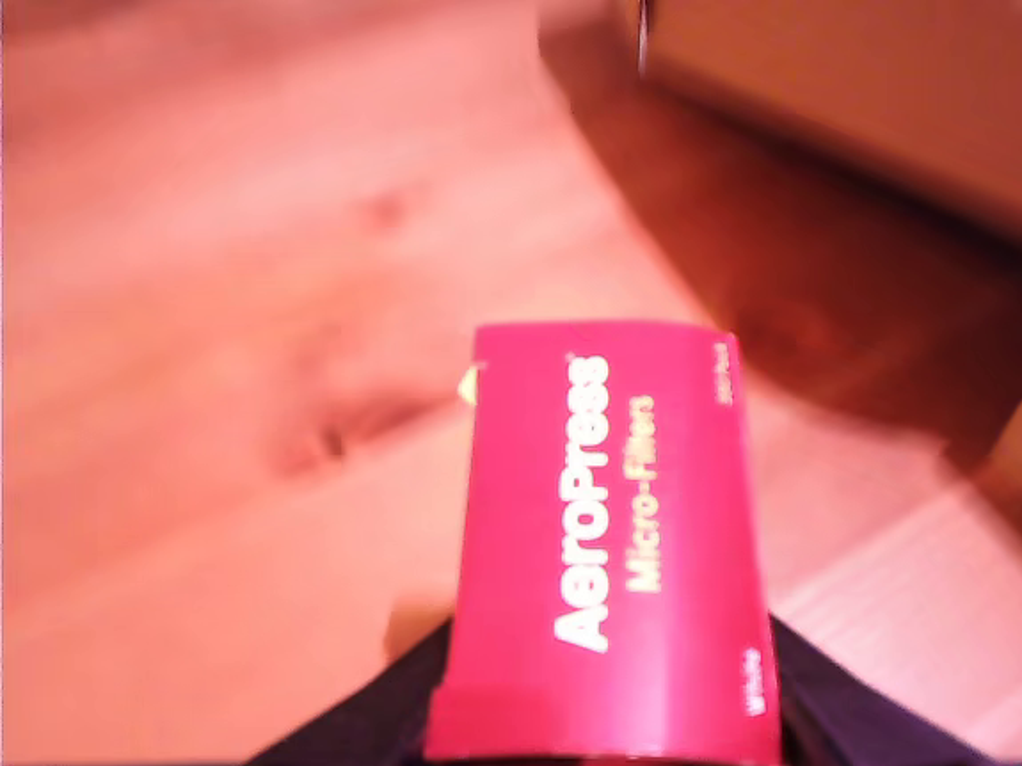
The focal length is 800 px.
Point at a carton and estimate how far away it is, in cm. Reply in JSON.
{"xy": [606, 701], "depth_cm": 7.5}
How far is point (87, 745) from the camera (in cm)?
18.5
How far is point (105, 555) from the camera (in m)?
0.21
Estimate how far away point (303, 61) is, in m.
0.34
